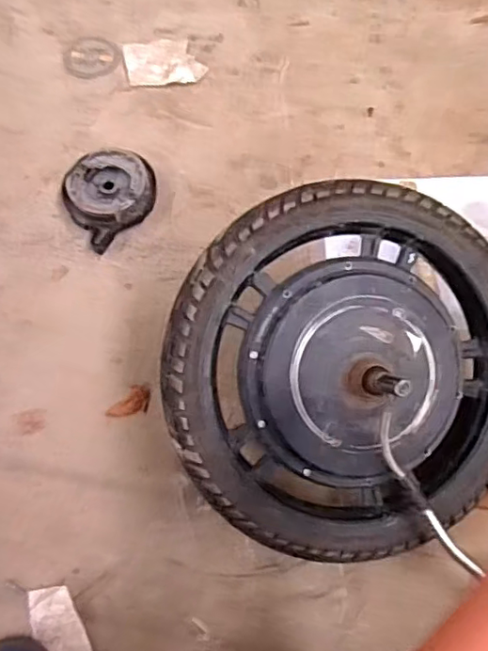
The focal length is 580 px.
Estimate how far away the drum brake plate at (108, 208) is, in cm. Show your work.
Endpoints: (72, 221), (147, 161)
Actual size ≈ 12.8 cm
Apparent size = √((147 − 72)² + (221 − 161)²) = 96 px
Distance from the camera = focal length × actual size / apparent size = 580 × 12.8 / 96 = 77.3 cm
